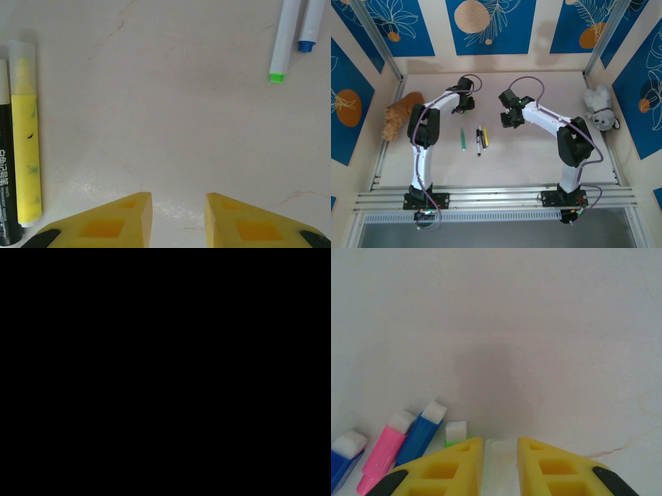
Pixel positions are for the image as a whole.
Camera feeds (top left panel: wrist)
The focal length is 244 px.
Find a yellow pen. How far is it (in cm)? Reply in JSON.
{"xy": [25, 148], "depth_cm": 16.8}
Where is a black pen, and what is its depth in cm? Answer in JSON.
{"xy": [2, 167], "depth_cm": 17.1}
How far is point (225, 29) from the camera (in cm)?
15.2
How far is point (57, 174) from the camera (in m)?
0.181
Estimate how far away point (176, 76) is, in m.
0.160
